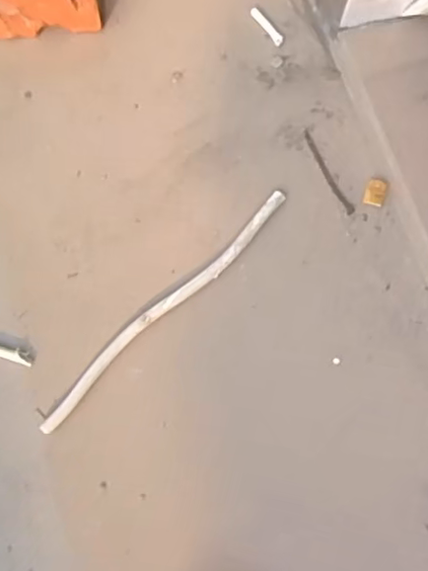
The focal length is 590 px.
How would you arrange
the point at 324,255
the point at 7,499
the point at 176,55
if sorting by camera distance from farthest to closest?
the point at 176,55
the point at 324,255
the point at 7,499

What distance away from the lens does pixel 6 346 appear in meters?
0.413

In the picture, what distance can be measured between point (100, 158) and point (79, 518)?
0.258m

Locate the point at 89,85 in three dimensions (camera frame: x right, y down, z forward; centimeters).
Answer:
(-9.8, -15.7, 46.9)

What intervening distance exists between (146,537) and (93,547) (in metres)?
0.035

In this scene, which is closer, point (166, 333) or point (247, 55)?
point (166, 333)

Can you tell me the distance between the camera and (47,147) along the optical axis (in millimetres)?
457

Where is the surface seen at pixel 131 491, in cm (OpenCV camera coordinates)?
(-5.5, 13.7, 39.2)

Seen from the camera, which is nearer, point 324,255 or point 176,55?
point 324,255

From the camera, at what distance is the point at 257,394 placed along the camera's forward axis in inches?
16.39

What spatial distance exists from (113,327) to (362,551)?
0.735ft

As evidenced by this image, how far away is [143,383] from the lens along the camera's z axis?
0.413 meters

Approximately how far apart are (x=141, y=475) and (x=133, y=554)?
49 millimetres

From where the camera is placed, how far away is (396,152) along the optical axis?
1.447 feet

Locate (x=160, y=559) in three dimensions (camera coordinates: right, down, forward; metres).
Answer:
(-0.035, 0.176, 0.379)

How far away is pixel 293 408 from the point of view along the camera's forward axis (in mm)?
413

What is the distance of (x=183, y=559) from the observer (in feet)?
1.245

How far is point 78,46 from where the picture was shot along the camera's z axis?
1.565ft

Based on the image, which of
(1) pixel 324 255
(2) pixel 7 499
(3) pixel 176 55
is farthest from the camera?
(3) pixel 176 55

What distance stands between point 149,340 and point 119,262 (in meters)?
0.063

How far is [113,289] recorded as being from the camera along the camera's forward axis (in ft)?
1.398

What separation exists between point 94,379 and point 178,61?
0.860 feet

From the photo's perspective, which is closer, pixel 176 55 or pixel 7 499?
pixel 7 499
